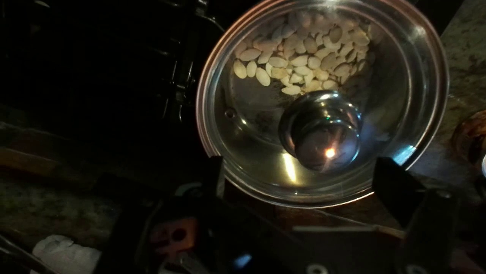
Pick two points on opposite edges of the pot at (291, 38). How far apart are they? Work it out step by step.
True size ≈ 18.7 cm
Edge pixels: (196, 103), (445, 103)
Size in pixels = 445 - 196 = 249 px
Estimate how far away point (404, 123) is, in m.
0.245
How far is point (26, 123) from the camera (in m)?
0.400
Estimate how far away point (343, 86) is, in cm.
30.1
